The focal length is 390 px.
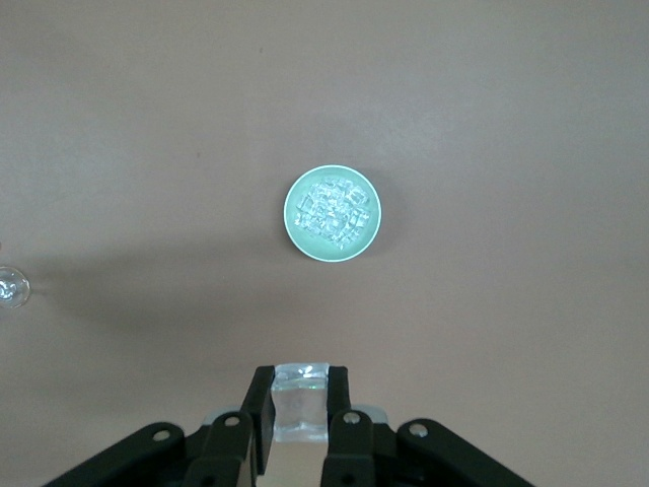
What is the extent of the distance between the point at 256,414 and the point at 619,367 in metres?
0.727

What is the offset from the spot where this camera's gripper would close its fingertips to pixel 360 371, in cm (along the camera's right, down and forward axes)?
(6.6, 14.7, 47.5)

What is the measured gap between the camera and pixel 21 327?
0.635 meters

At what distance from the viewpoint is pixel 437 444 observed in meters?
0.102

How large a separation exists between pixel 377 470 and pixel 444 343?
0.559m

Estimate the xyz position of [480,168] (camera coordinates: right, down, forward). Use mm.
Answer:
(228, -113, 581)

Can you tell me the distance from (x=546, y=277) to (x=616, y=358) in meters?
0.185

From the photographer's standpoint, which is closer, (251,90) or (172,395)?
(251,90)

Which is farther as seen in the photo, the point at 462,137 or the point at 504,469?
the point at 462,137

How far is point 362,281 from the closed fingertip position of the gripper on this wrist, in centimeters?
45.4

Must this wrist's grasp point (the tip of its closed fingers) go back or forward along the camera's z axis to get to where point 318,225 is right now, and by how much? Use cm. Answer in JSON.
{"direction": "forward", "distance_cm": 41.0}

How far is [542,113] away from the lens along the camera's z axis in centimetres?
56.6

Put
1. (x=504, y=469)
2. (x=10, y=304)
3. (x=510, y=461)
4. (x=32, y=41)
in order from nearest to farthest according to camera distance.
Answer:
(x=504, y=469)
(x=32, y=41)
(x=10, y=304)
(x=510, y=461)

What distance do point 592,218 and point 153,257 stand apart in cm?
67.7

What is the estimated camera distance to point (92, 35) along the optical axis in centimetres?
55.5

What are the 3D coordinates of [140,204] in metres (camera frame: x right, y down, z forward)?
(-0.285, -0.062, 0.597)

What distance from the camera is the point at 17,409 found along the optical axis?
66.1 cm

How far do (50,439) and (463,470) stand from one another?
0.820 meters

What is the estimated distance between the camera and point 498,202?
58.9 centimetres

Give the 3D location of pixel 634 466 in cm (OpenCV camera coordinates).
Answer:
(52.2, 37.5, 66.3)

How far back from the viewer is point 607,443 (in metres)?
0.657

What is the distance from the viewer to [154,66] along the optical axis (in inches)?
22.12

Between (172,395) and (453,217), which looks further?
(172,395)

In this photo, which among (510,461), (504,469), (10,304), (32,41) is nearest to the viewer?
(504,469)

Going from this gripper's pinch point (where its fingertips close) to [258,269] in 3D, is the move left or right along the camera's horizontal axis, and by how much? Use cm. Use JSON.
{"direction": "left", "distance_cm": 9.6}

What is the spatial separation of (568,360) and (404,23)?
58.0 centimetres

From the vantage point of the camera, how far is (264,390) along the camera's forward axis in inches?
5.50
